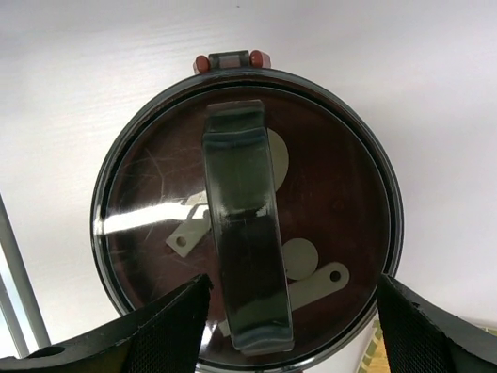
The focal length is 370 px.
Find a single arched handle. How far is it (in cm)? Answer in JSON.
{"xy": [246, 226], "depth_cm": 13.3}
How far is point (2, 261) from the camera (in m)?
0.329
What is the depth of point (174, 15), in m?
0.313
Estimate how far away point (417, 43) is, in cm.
33.7
